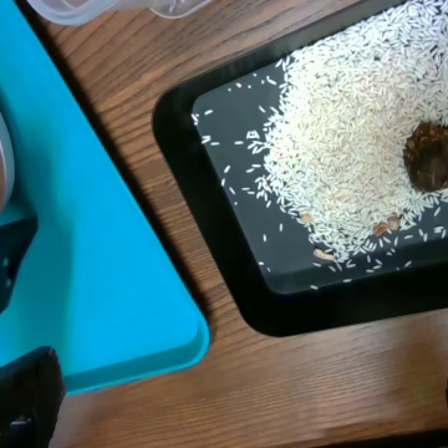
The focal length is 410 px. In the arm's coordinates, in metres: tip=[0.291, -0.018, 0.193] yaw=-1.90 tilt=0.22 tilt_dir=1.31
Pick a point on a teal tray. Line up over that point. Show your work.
Teal tray: at (102, 305)
Spot straight below the gripper: (318, 152)
Offset right in the picture ≈ -0.191 m
Offset up in the picture ≈ -0.162 m
Picture right, in the arm's axes = (cos(yaw), sin(yaw)) = (cos(-1.90), sin(-1.90)) = (-0.323, -0.946)
Picture up, in the arm's axes = (-sin(yaw), cos(yaw)) = (0.946, -0.323)
Move = offset right × picture right + offset up × picture up = -0.191 × (-0.323, -0.946) + (-0.162) × (0.946, -0.323) = (-0.092, 0.233) m
Goal = tip + move = (0.291, -0.018) + (-0.092, 0.233) = (0.199, 0.215) m
Length of the move = √((-0.092)² + 0.233²) = 0.251 m
Lined up already (within 0.02 m)? 0.251 ≥ 0.02, so no
